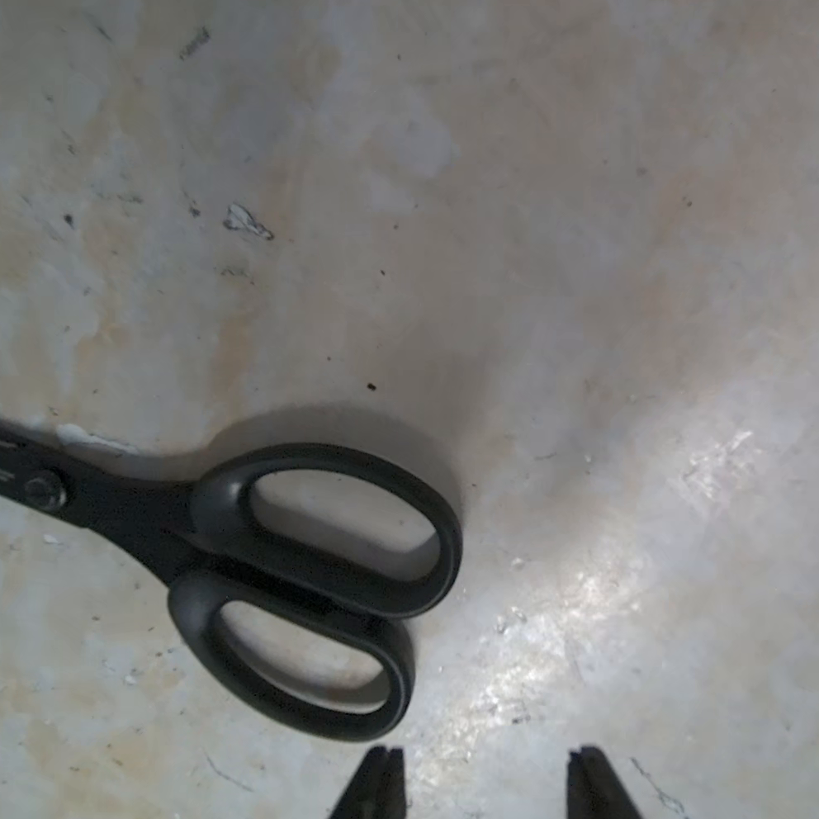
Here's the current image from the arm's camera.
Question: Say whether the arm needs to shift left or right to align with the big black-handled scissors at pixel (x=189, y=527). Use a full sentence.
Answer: Horizontally, the big black-handled scissors at pixel (x=189, y=527) is offset from the gripper to the left.

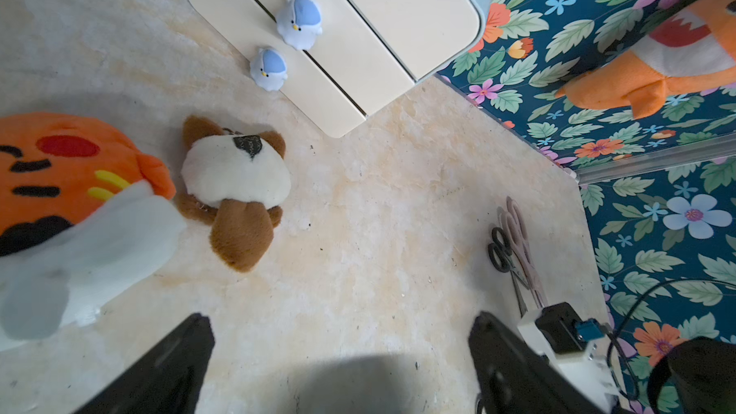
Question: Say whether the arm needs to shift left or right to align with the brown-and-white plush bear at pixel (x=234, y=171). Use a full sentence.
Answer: Horizontally, the brown-and-white plush bear at pixel (x=234, y=171) is offset from the gripper to the left.

